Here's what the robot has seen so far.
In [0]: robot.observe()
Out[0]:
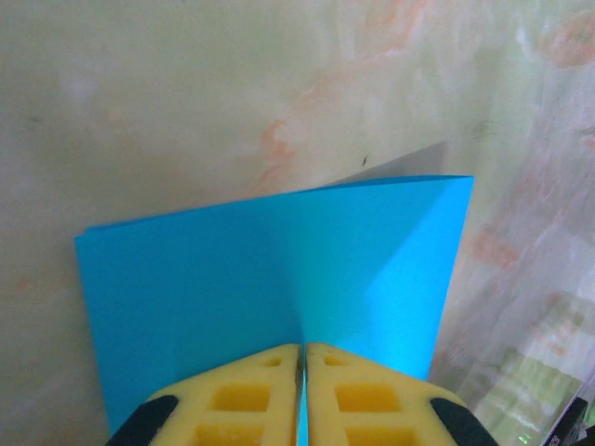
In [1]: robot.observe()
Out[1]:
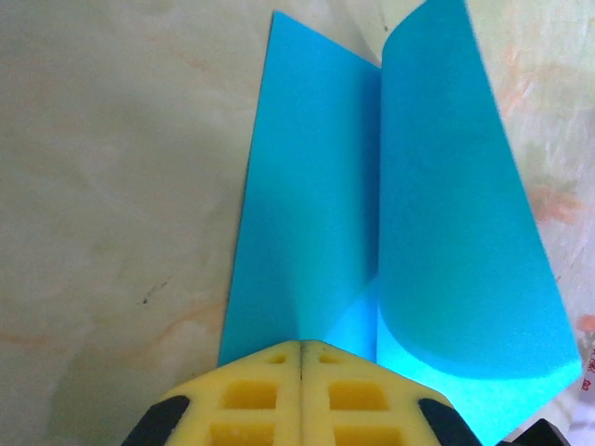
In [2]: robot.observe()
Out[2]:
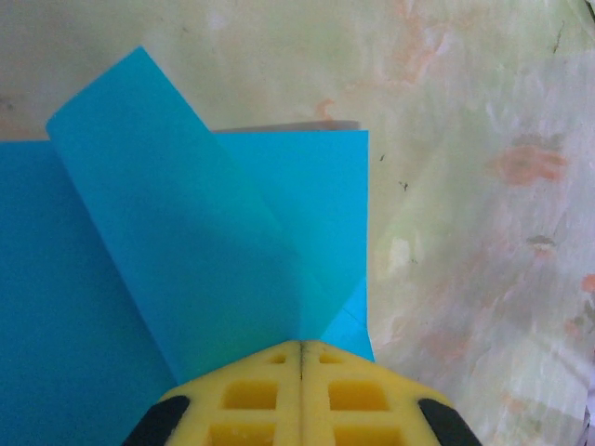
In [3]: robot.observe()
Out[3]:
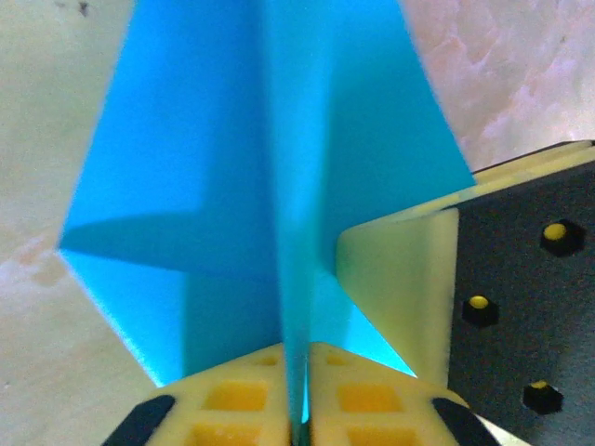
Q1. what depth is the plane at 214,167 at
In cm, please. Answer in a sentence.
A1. It's about 8.4 cm away.

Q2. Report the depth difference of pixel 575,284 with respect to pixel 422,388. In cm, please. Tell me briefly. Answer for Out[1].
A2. Approximately 25.7 cm.

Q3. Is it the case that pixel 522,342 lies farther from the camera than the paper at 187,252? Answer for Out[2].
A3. yep

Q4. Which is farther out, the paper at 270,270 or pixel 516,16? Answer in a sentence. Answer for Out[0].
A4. I think pixel 516,16.

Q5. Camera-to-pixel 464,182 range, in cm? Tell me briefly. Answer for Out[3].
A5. Looks like 11.4 cm.

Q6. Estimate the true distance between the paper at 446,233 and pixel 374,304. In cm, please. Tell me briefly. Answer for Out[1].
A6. Estimated: 3.7 cm.

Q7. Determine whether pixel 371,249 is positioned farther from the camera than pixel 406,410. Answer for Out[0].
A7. yep

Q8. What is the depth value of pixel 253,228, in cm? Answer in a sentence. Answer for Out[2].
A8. It's roughly 8.1 cm from the lens.

